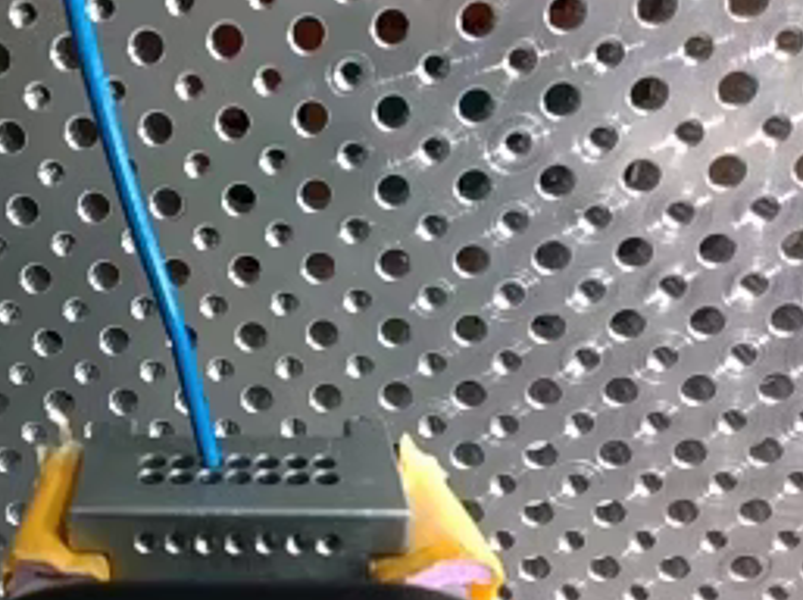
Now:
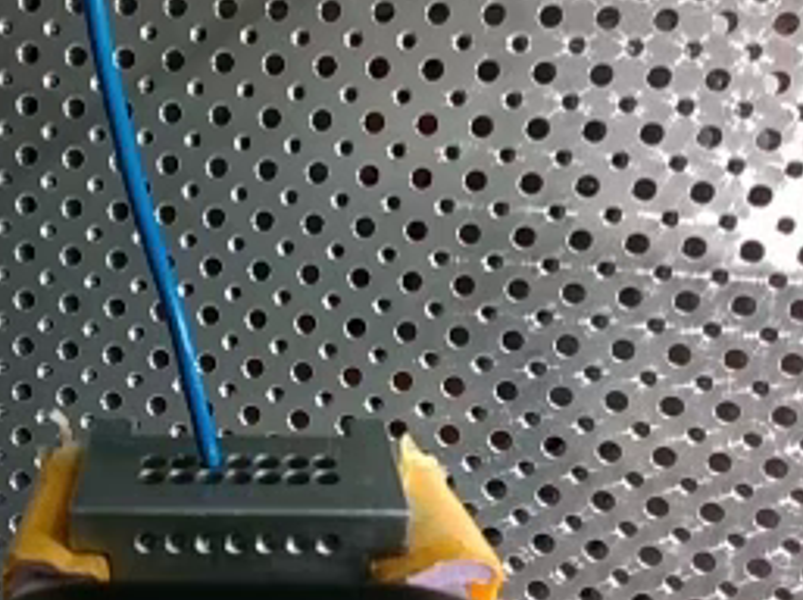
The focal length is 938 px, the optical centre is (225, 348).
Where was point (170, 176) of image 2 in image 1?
out of view
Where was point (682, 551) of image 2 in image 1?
[792, 70]
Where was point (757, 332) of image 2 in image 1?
out of view
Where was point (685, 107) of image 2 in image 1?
out of view
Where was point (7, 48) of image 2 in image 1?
out of view
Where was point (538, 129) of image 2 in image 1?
out of view
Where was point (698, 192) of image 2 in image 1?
out of view
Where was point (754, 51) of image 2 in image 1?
out of view
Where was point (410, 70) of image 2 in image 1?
out of view
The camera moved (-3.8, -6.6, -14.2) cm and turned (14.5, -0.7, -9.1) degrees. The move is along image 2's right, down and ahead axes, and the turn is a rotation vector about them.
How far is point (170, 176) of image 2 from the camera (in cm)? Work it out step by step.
In image 1: out of view, so can't triangulate
Depth ≈ 37.9 cm
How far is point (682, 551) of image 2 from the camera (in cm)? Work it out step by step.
In image 1: (792, 70)
Lens distortion: small
With the camera's turn undone = (792, 70) rotated by (-14.5, 0.7, 9.1) degrees = (808, 404)
Parallax in y = 404 - 551 = -147 px
Pixels from centre = 404 - 348 = 56 px
Depth = (focal length × move down - pixels from centre × move ahead) / parallax = (938 × (-6.6) - 56 × (-14.2)) / (-147) = (-6190.8 - (-795.2)) / (-147) = -5395.6 / (-147) = 36.7 cm
